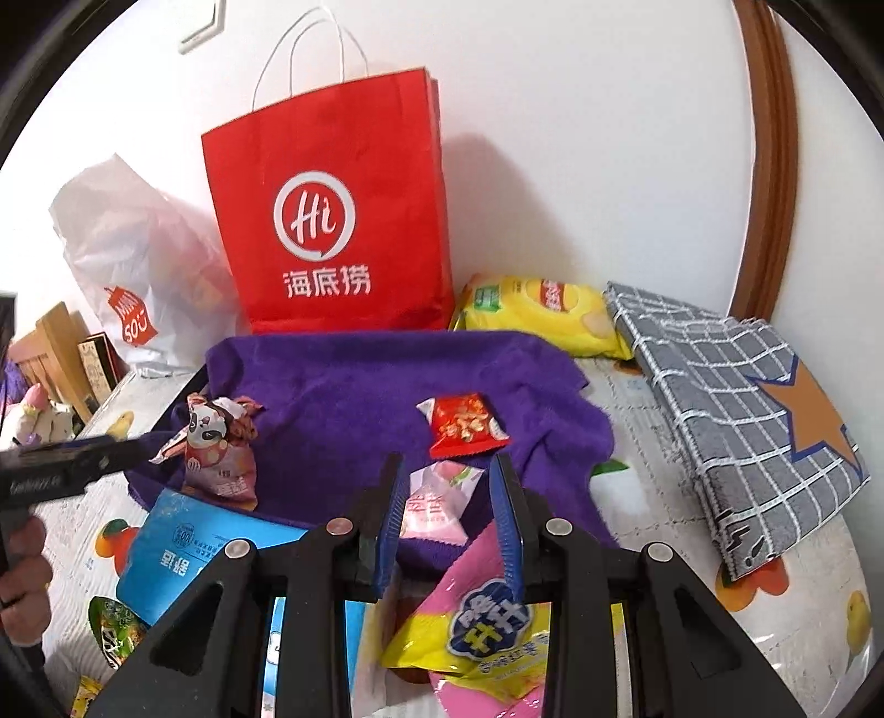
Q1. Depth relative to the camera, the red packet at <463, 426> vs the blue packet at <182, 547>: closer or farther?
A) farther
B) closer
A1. A

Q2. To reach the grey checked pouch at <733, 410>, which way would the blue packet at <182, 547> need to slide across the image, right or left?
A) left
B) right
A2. B

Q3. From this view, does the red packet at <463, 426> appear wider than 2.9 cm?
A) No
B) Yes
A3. B

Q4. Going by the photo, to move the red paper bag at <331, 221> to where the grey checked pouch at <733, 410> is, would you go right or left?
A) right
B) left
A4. A

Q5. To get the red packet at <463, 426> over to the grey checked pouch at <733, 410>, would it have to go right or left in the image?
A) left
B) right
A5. B

